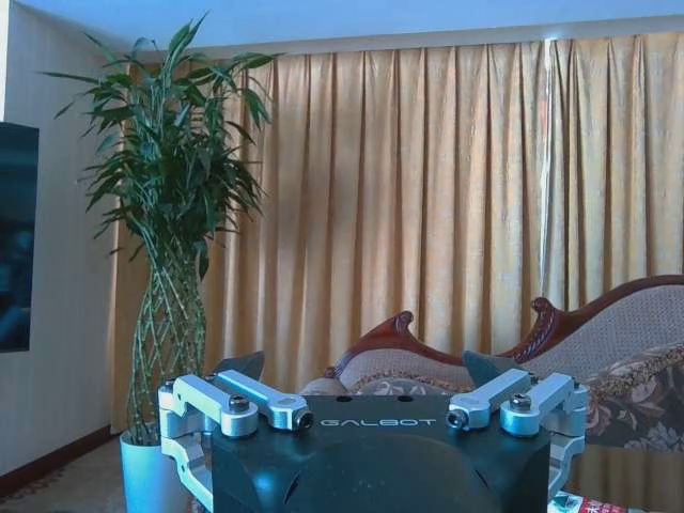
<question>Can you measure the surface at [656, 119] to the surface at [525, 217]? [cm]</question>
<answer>85.4cm.</answer>
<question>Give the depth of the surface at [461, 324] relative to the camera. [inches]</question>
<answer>90.4in.</answer>
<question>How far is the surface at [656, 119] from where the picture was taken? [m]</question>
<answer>2.203m.</answer>
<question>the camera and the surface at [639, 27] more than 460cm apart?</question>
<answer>No.</answer>
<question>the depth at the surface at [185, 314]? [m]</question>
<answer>1.807m.</answer>
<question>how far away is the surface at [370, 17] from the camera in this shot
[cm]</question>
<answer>199.7cm.</answer>
